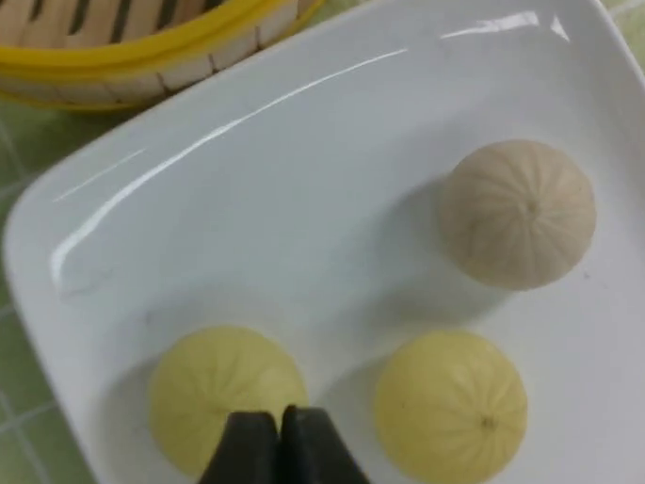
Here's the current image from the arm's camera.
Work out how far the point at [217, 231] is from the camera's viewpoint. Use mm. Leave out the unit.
317

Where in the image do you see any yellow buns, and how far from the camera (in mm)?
[219, 385], 281 millimeters

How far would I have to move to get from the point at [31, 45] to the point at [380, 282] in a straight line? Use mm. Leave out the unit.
152

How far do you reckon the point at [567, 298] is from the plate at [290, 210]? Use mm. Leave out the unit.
108

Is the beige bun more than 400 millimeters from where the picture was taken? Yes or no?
no

